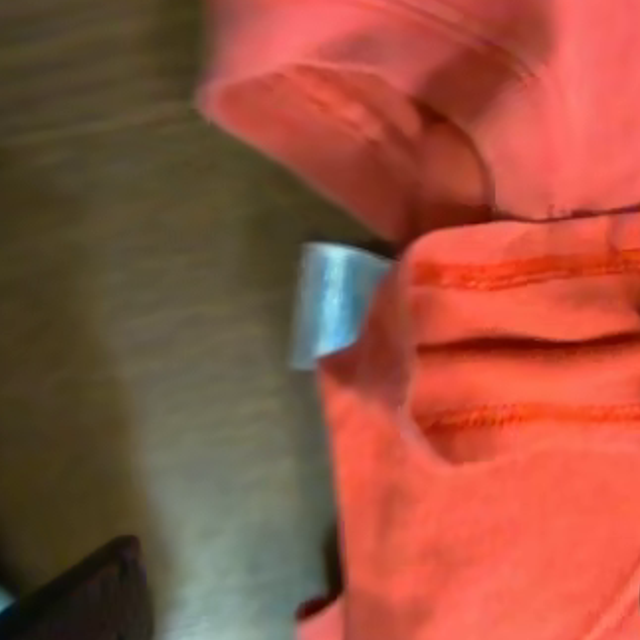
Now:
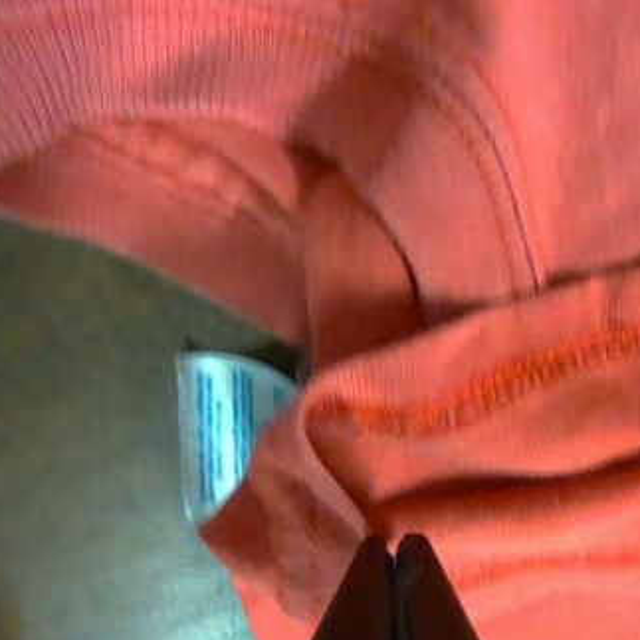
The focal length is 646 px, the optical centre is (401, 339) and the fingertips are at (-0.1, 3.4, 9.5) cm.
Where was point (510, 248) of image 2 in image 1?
[552, 186]
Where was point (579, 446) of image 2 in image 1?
[580, 324]
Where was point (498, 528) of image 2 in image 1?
[520, 372]
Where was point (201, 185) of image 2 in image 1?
[348, 120]
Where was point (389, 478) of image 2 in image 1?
[454, 329]
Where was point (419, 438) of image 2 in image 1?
[479, 301]
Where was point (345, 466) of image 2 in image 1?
[428, 315]
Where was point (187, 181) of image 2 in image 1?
[339, 116]
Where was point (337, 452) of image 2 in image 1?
[418, 306]
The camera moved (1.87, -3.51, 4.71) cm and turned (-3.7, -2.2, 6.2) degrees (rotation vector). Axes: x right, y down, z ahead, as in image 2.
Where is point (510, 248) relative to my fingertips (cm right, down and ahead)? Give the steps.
Match in image 1: (552, 186)
Lens distortion: small
Without the rotation = (552, 186) rotated by (3.7, 2.2, -6.2) degrees = (561, 122)
Disparity in y = 122 - 248 = -126 px
Pixels from centre = 122 - 339 = -217 px
Depth = (focal length * move down - pixels from centre * move ahead) / disparity = (646 * (-3.51) - (-217) * 4.71) / (-126) = (-2267.46 - (-1022.07)) / (-126) = -1245.39 / (-126) = 9.9 cm
Right of the camera = (x - centre x) * depth / focal length = (510 - 401) * 9.9 / 646 = 1.7 cm
Down from the camera = (y - centre y) * depth / focal length = (248 - 339) * 9.9 / 646 = -1.4 cm
Offset = (right, down, depth) - fingertips = (1.7, -1.4, 9.9) - (-0.1, 3.4, 9.5) = (1.8, -4.8, 0.4) cm
Is that point where the fingertips would close? no
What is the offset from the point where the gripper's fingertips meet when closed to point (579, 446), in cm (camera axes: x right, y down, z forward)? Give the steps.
Match in image 1: (580, 324)
Lens distortion: small
Without the rotation = (580, 324) rotated by (3.7, 2.2, -6.2) degrees = (603, 261)
Disparity in y = 261 - 446 = -185 px
Pixels from centre = 261 - 339 = -78 px
Depth = (focal length * move down - pixels from centre * move ahead) / disparity = (646 * (-3.51) - (-78) * 4.71) / (-185) = (-2267.46 - (-367.38)) / (-185) = -1900.08 / (-185) = 10.3 cm
Right of the camera = (x - centre x) * depth / focal length = (579 - 401) * 10.3 / 646 = 2.8 cm
Down from the camera = (y - centre y) * depth / focal length = (446 - 339) * 10.3 / 646 = 1.7 cm
Offset = (right, down, depth) - fingertips = (2.8, 1.7, 10.3) - (-0.1, 3.4, 9.5) = (2.9, -1.7, 0.8) cm
Is that point where the fingertips would close? maybe
